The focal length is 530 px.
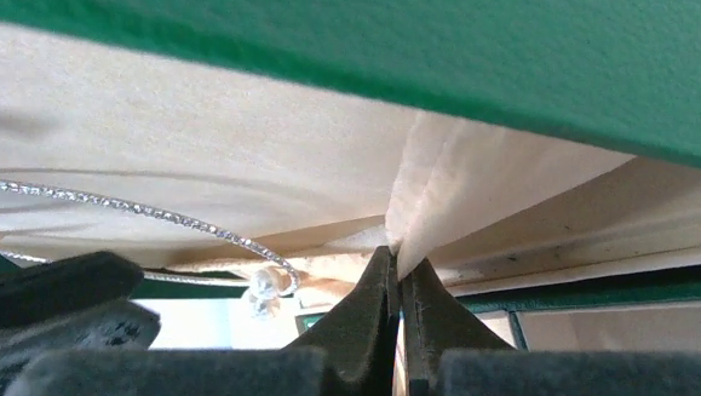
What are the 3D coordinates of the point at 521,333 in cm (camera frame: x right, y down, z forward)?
(4.4, 3.5, 13.1)

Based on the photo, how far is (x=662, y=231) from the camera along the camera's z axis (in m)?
0.095

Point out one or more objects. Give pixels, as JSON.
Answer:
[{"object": "silver hoop", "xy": [64, 194]}, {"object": "small clear bead", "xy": [263, 286]}]

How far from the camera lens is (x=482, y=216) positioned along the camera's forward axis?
0.381 ft

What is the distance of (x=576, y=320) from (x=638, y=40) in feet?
0.244

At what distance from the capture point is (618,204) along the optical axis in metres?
0.102

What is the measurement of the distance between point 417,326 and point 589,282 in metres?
0.048

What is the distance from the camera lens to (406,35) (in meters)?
0.058

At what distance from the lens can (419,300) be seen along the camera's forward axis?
0.099m

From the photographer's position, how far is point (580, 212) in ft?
0.364

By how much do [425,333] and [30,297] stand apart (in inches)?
4.45

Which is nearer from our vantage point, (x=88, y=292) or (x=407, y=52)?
(x=407, y=52)

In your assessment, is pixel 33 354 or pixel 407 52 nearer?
pixel 407 52

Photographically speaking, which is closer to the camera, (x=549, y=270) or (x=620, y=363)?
(x=620, y=363)

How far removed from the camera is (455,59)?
2.32 inches

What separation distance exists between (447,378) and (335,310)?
65mm

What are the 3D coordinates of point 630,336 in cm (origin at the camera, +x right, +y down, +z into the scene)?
(6.3, 3.1, 11.2)

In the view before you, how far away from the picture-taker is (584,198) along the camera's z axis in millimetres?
109
